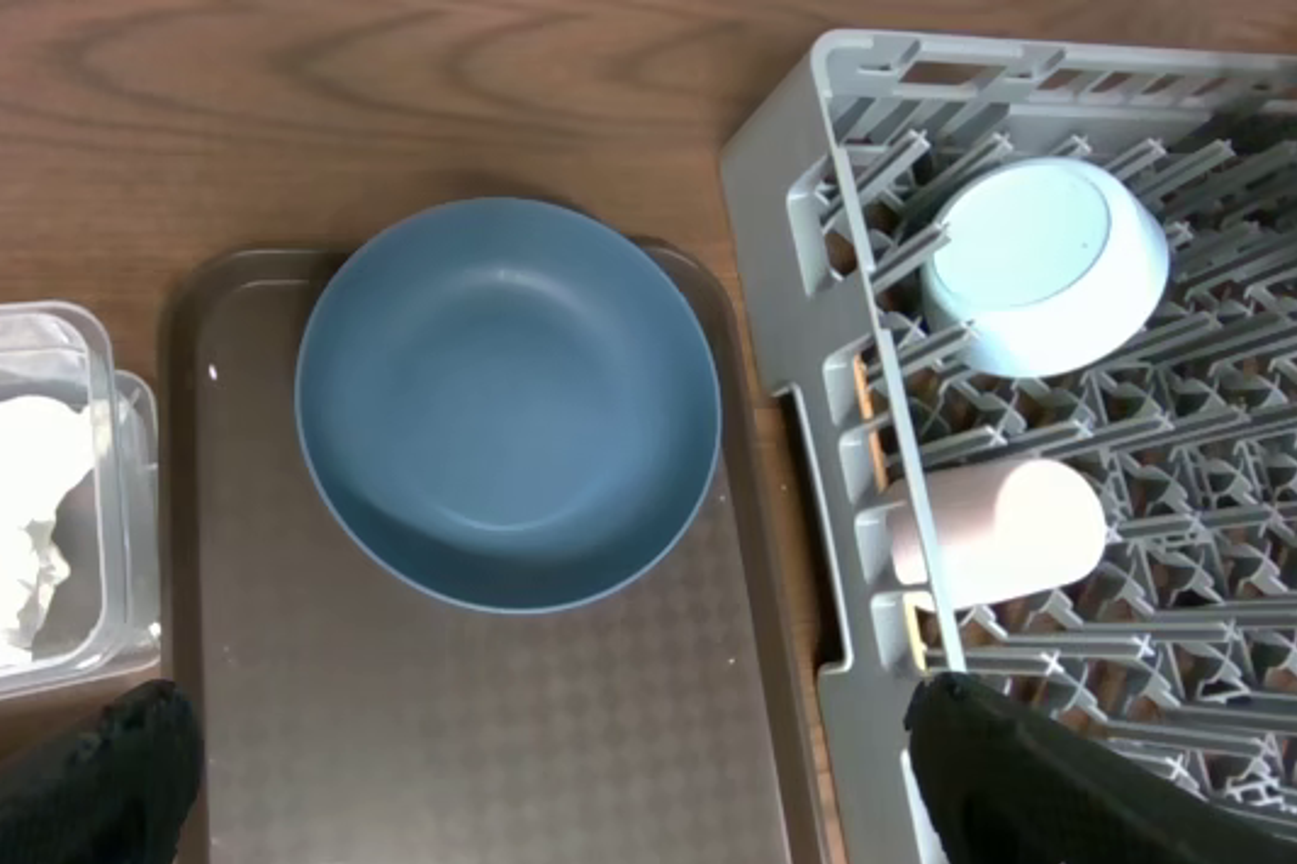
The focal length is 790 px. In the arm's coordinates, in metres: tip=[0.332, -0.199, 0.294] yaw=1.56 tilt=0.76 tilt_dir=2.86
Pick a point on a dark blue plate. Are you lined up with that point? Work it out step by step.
Dark blue plate: pixel (507, 405)
Where the gripper would land if it went straight down: (390, 670)
Offset right in the image ~ 0.052 m
Offset up in the image ~ 0.134 m
Image right, in the arm's axes = (cos(yaw), sin(yaw)) = (cos(1.56), sin(1.56)) = (0.011, 1.000)
Image up, in the arm's axes = (-sin(yaw), cos(yaw)) = (-1.000, 0.011)
Move = offset right * image right + offset up * image up = 0.052 * (0.011, 1.000) + 0.134 * (-1.000, 0.011) = (-0.133, 0.053) m
Target = tip + move = (0.332, -0.199) + (-0.133, 0.053) = (0.199, -0.146) m
Length of the move = sqrt((-0.133)**2 + 0.053**2) = 0.143 m
Lined up (within 0.02 m)? 0.143 >= 0.02, so no
